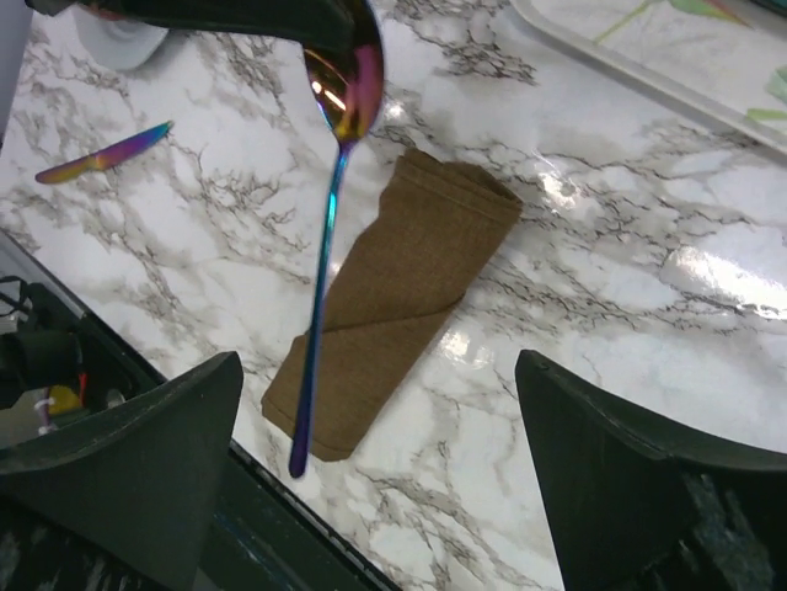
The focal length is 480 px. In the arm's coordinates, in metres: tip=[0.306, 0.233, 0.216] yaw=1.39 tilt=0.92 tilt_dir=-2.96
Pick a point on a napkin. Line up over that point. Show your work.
Napkin: pixel (446, 216)
Where the gripper would land: (512, 316)
Offset right in the image ≈ -0.032 m
Offset up in the image ≈ 0.065 m
Image right, in the arm's axes = (cos(yaw), sin(yaw)) = (cos(1.39), sin(1.39)) = (0.180, 0.984)
Image up, in the arm's axes = (-sin(yaw), cos(yaw)) = (-0.984, 0.180)
Move = offset right × image right + offset up × image up = -0.032 × (0.180, 0.984) + 0.065 × (-0.984, 0.180) = (-0.070, -0.020) m
Target = tip + move = (0.306, 0.233) + (-0.070, -0.020) = (0.236, 0.213) m
Length of the move = √((-0.070)² + (-0.020)²) = 0.073 m
Already lined up (within 0.02 m)? 0.073 ≥ 0.02, so no
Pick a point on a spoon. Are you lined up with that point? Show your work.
Spoon: pixel (348, 79)
Where the gripper would land: (512, 316)
Offset right in the image ≈ -0.017 m
Offset up in the image ≈ 0.095 m
Image right, in the arm's axes = (cos(yaw), sin(yaw)) = (cos(1.39), sin(1.39)) = (0.180, 0.984)
Image up, in the arm's axes = (-sin(yaw), cos(yaw)) = (-0.984, 0.180)
Move = offset right × image right + offset up × image up = -0.017 × (0.180, 0.984) + 0.095 × (-0.984, 0.180) = (-0.097, 0.000) m
Target = tip + move = (0.306, 0.233) + (-0.097, 0.000) = (0.209, 0.233) m
Length of the move = √((-0.097)² + 0.000²) = 0.097 m
Lined up (within 0.02 m)? 0.097 ≥ 0.02, so no
